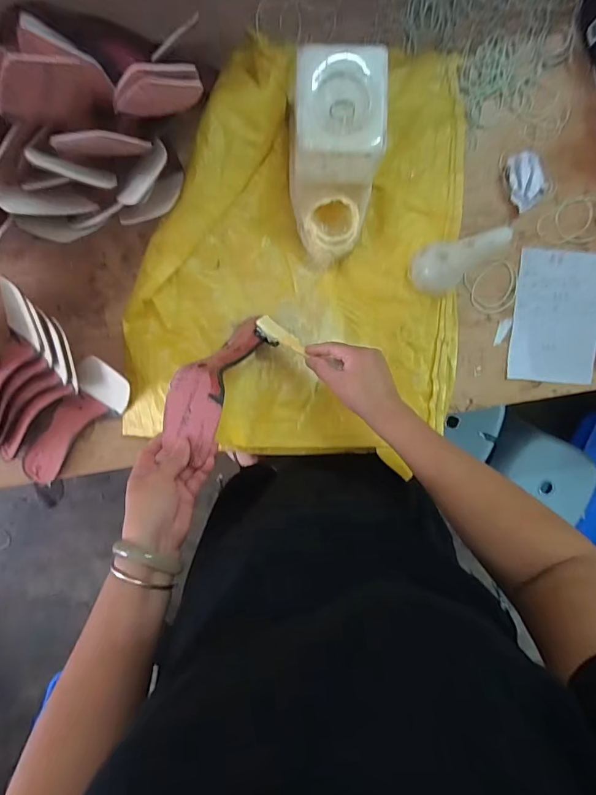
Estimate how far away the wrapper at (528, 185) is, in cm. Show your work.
Edges: (517, 153), (533, 207)
Physical span ≈ 7.9 cm
Span in pixels = sqrt((533 - 517)^2 + (207 - 153)^2) = 56 px
Focal length ≈ 400 px
Depth = focal length * physical span / span in pixels = 400 * 7.9 / 56 = 56.4 cm
